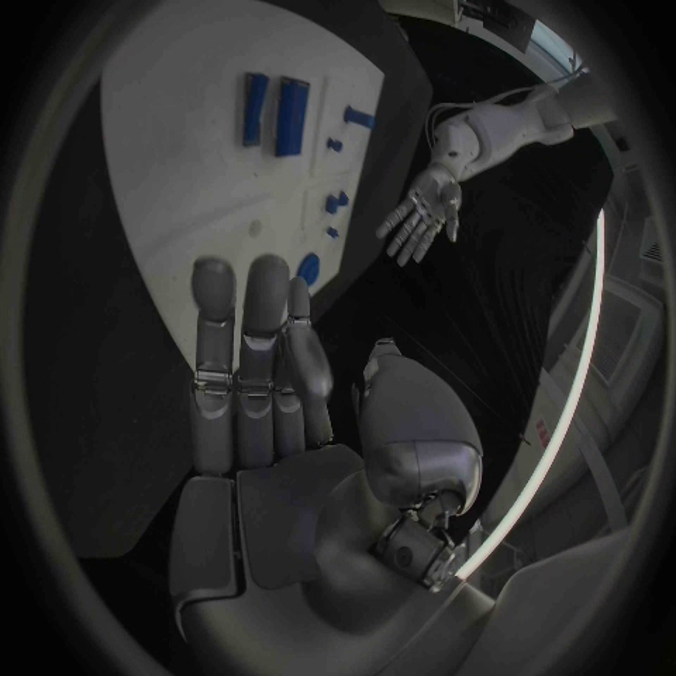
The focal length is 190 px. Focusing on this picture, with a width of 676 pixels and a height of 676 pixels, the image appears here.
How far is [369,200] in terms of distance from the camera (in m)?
0.426

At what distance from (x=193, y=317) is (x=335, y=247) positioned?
0.318 meters

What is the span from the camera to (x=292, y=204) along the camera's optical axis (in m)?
0.230

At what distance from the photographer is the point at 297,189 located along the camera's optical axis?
0.223 metres

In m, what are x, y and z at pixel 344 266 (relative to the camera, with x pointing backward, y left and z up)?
(-0.511, -0.030, 0.156)

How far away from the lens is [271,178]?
0.180 metres

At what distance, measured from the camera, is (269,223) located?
0.210 m

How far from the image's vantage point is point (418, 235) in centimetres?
33.1

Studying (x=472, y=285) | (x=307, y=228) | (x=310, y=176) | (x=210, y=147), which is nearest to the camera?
(x=210, y=147)

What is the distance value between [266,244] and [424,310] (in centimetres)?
82.2

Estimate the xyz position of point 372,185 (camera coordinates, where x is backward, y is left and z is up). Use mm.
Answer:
(-392, -93, 291)

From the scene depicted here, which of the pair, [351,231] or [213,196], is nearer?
[213,196]

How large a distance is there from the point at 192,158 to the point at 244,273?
0.409 feet

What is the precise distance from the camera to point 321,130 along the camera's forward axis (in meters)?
0.187

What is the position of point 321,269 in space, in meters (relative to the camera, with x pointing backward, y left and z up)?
(-0.409, 0.026, 0.120)

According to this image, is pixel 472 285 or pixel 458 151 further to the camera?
pixel 472 285

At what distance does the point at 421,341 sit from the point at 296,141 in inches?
34.94

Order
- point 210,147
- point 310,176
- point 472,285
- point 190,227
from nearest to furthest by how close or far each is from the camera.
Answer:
1. point 210,147
2. point 190,227
3. point 310,176
4. point 472,285

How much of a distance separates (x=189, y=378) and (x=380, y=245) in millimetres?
740

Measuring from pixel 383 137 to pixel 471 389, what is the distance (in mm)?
967

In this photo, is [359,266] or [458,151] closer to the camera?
[458,151]

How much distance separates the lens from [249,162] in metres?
0.148

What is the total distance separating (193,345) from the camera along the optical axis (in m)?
0.190
